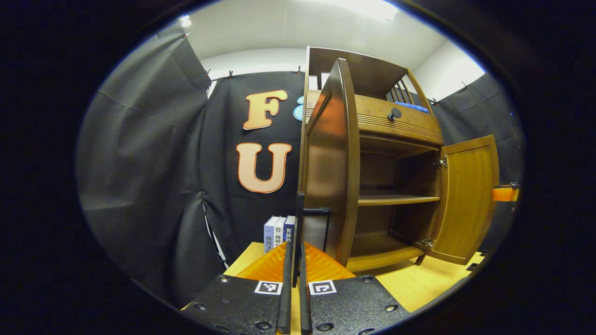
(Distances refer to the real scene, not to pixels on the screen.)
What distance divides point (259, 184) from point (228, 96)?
751 mm

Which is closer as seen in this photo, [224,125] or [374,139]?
[374,139]

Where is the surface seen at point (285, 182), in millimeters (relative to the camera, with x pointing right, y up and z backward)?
(-62, -80, -802)

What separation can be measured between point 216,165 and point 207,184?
0.15 meters

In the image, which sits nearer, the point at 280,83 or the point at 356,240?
the point at 356,240

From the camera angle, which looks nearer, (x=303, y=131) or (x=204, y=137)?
(x=303, y=131)

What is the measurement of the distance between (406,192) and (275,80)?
1.15m

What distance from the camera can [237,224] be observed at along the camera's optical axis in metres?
0.83

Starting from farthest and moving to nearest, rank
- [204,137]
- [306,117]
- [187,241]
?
[204,137]
[187,241]
[306,117]

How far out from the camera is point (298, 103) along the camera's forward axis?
82.5cm

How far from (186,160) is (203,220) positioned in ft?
1.34

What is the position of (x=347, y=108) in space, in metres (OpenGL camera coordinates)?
(0.048, 0.066, -0.125)

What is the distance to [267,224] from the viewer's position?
19.30 inches

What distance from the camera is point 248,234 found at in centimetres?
82.5

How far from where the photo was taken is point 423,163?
497 mm

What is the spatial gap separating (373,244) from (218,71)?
6.016 feet

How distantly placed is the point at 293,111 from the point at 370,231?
35.94 inches

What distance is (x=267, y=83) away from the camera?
0.87 m

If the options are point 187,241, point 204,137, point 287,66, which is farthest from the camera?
point 287,66

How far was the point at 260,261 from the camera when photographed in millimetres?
90

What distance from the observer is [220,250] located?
77.7 cm

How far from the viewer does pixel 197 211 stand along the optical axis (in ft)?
2.24

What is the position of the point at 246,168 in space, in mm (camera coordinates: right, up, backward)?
(-290, 10, -813)
